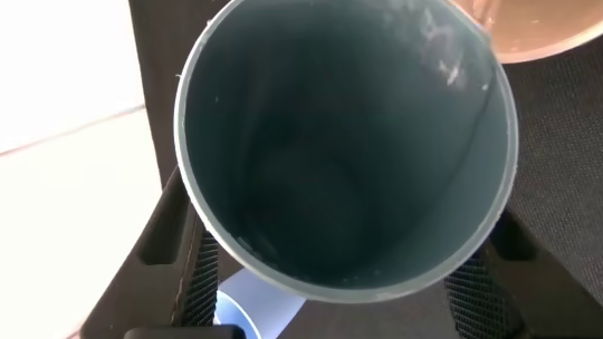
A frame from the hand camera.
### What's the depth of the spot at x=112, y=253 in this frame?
60.4 cm

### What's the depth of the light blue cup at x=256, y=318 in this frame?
32.6 cm

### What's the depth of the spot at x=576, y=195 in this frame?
19.9 cm

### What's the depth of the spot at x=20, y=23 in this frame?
35.6 cm

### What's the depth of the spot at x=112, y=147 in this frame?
50.4 cm

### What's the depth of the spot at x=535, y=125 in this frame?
19.6 cm

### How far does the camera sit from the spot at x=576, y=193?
19.9 cm

